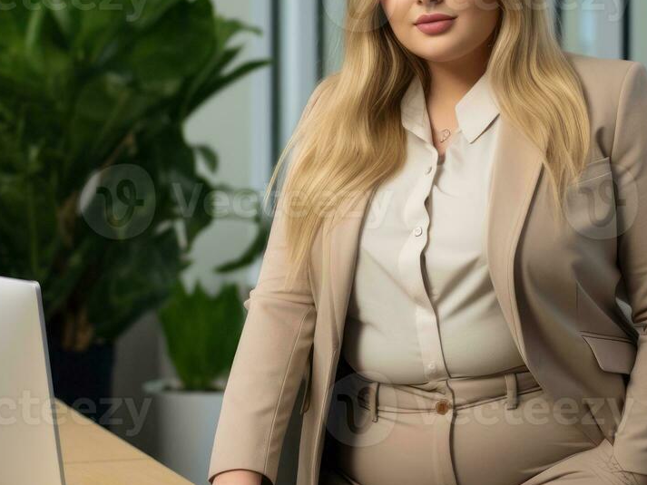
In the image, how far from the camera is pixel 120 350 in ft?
20.7

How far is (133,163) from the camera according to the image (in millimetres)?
4555

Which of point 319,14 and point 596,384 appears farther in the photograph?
point 319,14

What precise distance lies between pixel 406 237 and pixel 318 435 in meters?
0.32

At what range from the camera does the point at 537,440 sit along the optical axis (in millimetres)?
1807

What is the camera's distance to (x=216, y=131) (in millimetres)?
6159

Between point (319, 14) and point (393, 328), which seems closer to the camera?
point (393, 328)

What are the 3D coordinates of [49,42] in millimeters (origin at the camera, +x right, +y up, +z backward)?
(-922, 678, -4383)

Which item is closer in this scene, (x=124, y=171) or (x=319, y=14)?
(x=124, y=171)

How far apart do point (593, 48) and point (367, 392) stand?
88.2 inches

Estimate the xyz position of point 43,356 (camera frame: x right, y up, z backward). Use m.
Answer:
(-0.30, -0.12, -1.39)

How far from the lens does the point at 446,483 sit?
1.81 m

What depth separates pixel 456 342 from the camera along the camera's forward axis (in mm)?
1831

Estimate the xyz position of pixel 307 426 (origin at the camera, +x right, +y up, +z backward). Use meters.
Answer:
(-0.02, -0.28, -1.94)

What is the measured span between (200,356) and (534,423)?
10.7ft

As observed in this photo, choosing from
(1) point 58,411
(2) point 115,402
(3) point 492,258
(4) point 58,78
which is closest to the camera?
(3) point 492,258

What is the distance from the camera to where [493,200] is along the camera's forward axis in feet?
6.04

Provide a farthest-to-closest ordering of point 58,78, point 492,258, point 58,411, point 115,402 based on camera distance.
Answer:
point 115,402, point 58,78, point 58,411, point 492,258

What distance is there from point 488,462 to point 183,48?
2.95 metres

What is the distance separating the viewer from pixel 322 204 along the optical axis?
1.95m

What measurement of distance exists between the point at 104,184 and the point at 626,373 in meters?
2.89

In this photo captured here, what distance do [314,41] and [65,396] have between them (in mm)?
2298

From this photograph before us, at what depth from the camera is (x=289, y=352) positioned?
195cm
